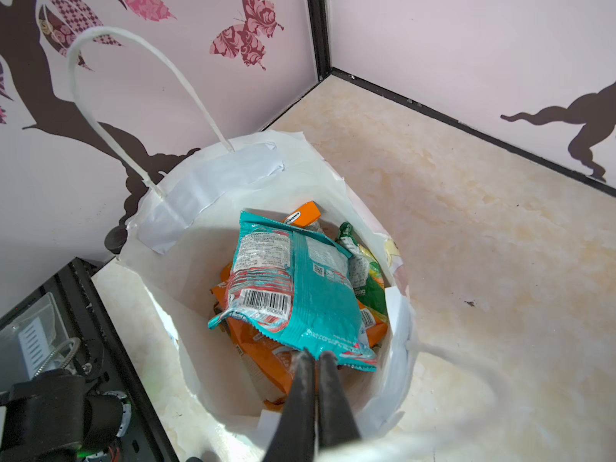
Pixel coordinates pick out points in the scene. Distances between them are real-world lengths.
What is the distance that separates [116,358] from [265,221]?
35.9 cm

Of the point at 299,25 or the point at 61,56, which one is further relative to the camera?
the point at 299,25

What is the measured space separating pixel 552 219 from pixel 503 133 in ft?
0.632

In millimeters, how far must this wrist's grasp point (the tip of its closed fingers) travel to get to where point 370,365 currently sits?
123

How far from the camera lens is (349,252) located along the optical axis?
29.7cm

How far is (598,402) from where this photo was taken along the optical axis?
1.000ft

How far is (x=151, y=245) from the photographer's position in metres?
0.225

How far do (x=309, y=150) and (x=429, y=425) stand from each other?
0.341m

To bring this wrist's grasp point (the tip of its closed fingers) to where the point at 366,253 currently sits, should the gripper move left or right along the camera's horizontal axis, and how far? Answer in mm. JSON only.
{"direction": "right", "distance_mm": 63}

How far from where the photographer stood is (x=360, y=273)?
286 mm

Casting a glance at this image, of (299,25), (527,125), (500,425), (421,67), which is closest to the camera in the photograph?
(500,425)

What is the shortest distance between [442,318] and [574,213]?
279 mm

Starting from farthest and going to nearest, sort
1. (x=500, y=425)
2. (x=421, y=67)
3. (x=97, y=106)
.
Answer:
(x=421, y=67)
(x=97, y=106)
(x=500, y=425)

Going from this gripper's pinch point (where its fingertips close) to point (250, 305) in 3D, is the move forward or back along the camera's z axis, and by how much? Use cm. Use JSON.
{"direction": "forward", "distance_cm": 8.6}

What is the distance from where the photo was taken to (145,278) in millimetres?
211

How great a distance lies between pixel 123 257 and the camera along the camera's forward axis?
0.197 m

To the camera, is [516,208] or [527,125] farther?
[527,125]

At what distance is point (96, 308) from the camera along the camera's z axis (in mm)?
482

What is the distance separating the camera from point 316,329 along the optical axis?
7.40 inches

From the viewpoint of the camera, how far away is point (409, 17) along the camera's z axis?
49.2cm

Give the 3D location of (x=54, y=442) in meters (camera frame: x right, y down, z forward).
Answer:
(-0.244, 0.191, 0.266)

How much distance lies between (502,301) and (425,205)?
17.9 centimetres

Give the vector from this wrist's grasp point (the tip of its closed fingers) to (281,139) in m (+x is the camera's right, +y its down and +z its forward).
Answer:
(-0.025, -0.122, 0.129)

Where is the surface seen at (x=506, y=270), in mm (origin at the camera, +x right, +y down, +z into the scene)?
(302, 55, 386)

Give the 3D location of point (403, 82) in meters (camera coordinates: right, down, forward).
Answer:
(0.225, -0.327, 0.587)

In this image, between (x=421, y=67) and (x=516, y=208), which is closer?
(x=516, y=208)

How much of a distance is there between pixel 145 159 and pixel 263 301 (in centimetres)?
50.0
